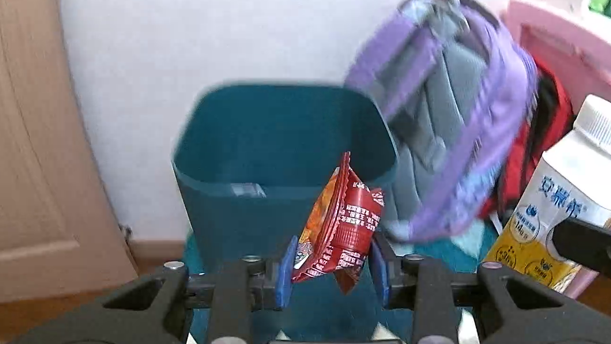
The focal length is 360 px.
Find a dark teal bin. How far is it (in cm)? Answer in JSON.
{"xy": [259, 150], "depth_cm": 52.3}
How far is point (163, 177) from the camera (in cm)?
81.2
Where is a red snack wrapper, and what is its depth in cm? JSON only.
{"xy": [342, 222], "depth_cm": 13.4}
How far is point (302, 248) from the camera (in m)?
0.13
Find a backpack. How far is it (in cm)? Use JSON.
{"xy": [444, 71], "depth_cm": 48.9}
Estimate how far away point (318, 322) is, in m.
0.46
